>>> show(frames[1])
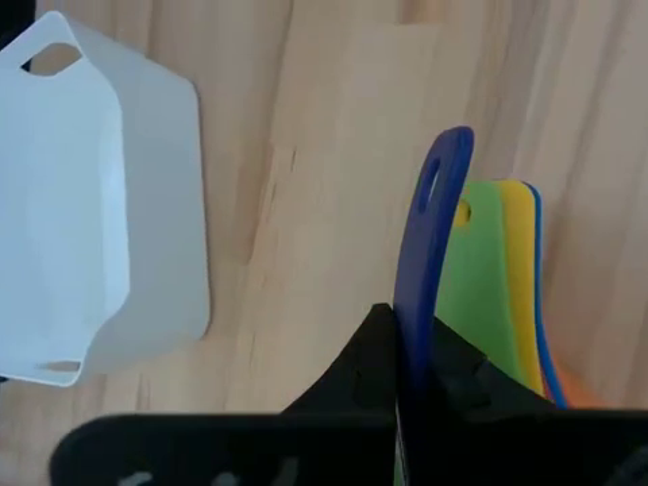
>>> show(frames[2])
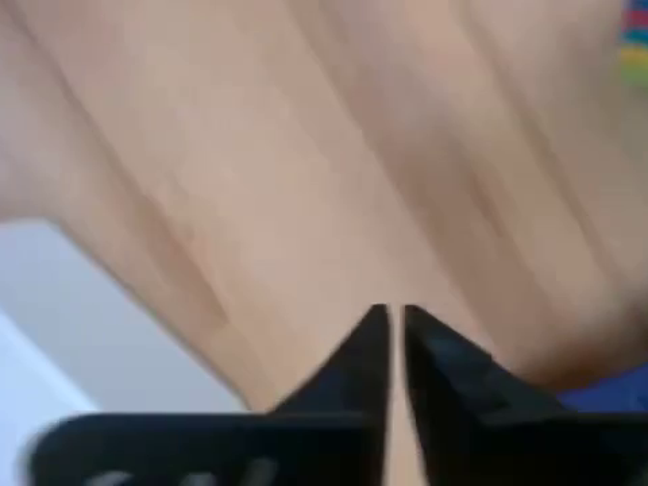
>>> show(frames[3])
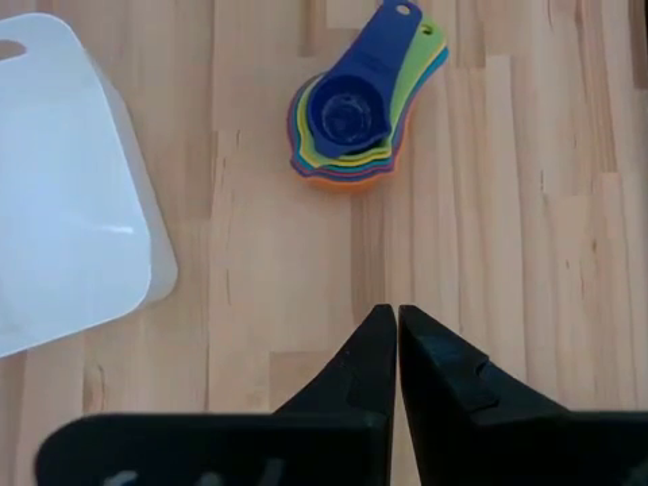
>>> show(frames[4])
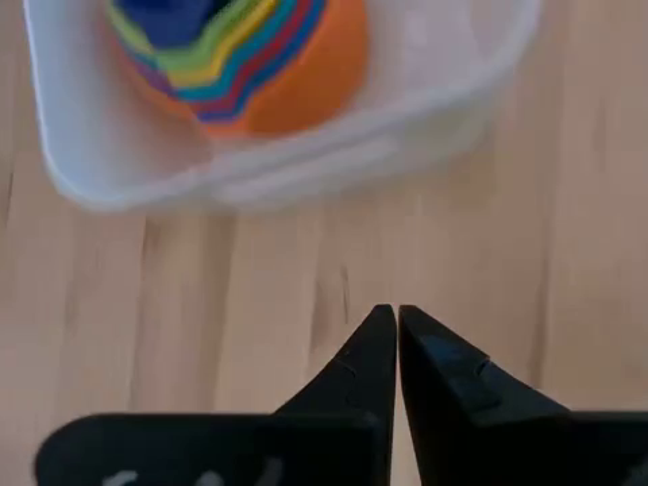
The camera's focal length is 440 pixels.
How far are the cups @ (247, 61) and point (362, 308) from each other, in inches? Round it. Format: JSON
{"result_in": 4}
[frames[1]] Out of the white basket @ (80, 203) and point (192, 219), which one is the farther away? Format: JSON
{"result": "white basket @ (80, 203)"}
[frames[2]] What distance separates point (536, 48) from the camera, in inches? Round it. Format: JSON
{"result_in": 5}
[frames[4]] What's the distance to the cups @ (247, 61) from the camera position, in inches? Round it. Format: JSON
{"result_in": 5}
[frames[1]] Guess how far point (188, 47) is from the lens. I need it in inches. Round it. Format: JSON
{"result_in": 12}
